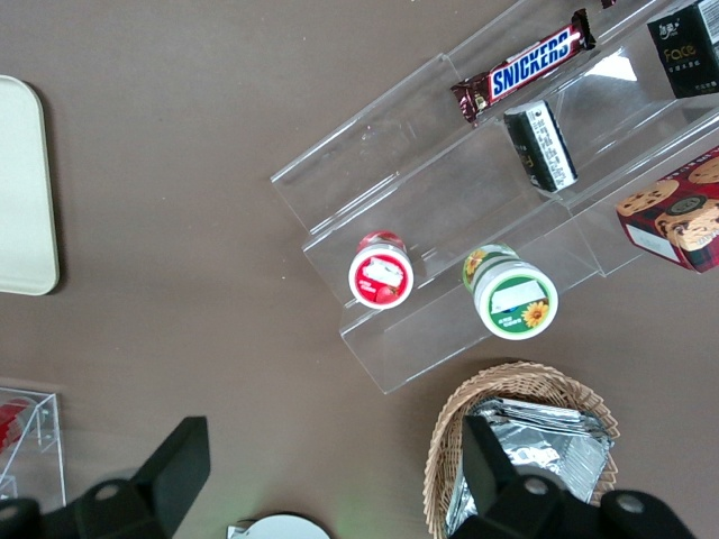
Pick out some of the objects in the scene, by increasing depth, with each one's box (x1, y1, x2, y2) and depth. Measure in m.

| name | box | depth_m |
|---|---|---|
| red cookie box | [616, 146, 719, 273] | 0.293 |
| white plastic jar | [463, 244, 558, 340] | 0.303 |
| small black box | [647, 0, 719, 98] | 0.345 |
| chocolate bar | [504, 101, 577, 193] | 0.358 |
| white plastic jar | [348, 230, 413, 309] | 0.366 |
| chocolate bar | [452, 9, 595, 122] | 0.445 |
| clear plastic container | [447, 0, 673, 82] | 0.459 |
| clear plastic container | [303, 25, 680, 304] | 0.472 |
| clear plastic container | [272, 55, 471, 234] | 0.495 |
| clear acrylic display stand | [272, 0, 719, 392] | 0.506 |
| silver foil package | [445, 398, 613, 537] | 0.514 |
| round wicker basket | [424, 362, 619, 539] | 0.536 |
| white plastic tray | [0, 75, 58, 295] | 0.555 |
| clear acrylic display stand | [0, 387, 66, 512] | 0.647 |

